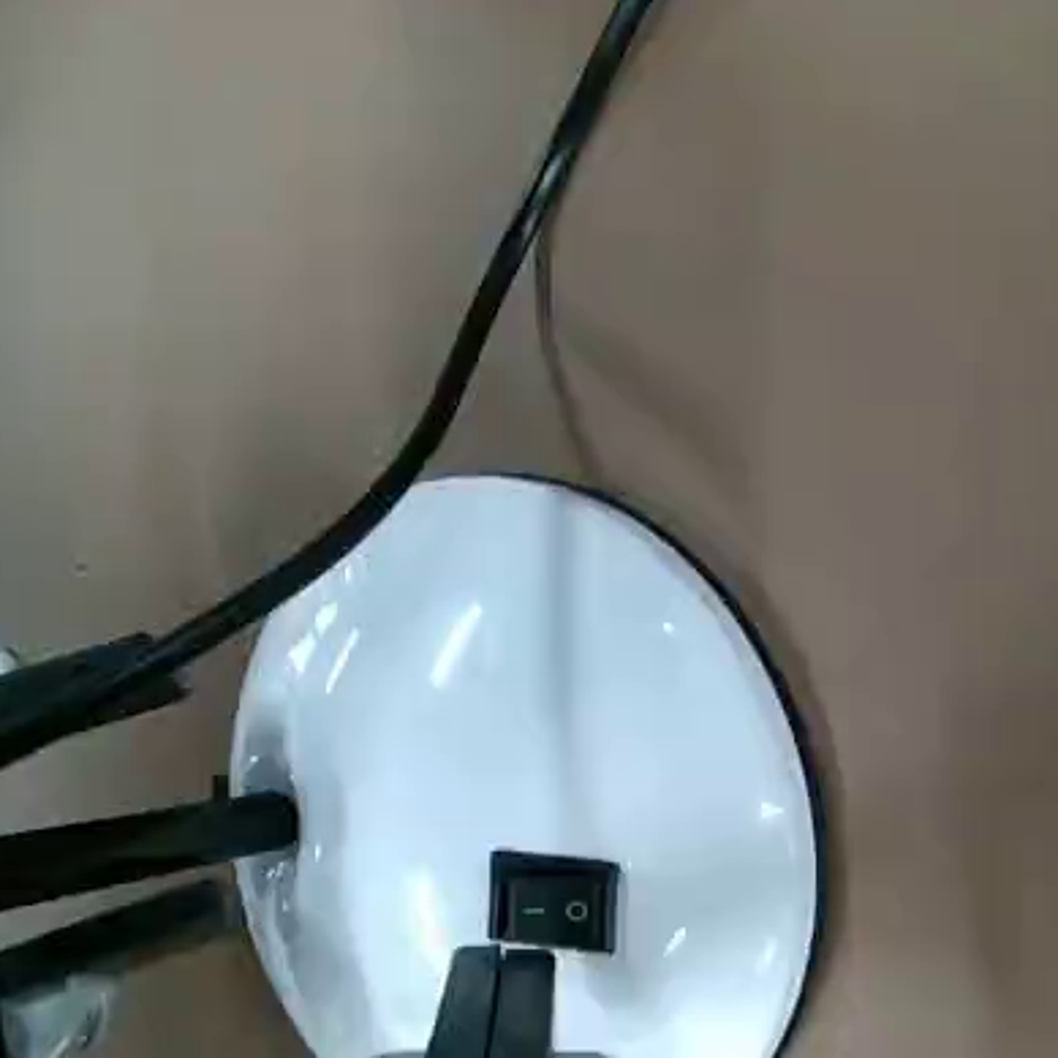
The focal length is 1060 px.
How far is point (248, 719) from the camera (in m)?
0.23
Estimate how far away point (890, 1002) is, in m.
0.16
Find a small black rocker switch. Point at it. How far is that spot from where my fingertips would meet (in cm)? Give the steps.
Where the fingertips would meet: at (511, 996), depth ≈ 15.6 cm
Small black rocker switch: at (556, 907), depth ≈ 17.3 cm
Forward = object depth - fingertip depth = 17.3 - 15.6 = 1.7 cm
Right of the fingertips ≈ 0.6 cm
Down from the fingertips ≈ -0.9 cm
Total distance = √(forward² + right² + down²) = √(1.7² + 0.6² + (-0.9)²) = 2.0 cm
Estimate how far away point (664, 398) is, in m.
0.19
